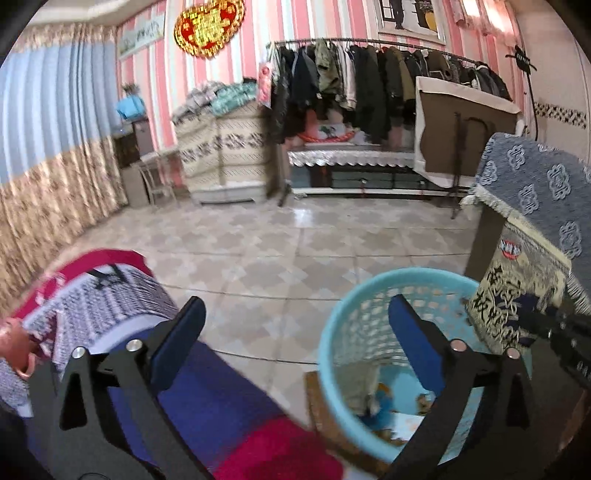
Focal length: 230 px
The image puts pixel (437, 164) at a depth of 1.34 m.
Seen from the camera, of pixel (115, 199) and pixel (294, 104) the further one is pixel (115, 199).
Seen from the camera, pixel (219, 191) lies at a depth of 1.85 m.
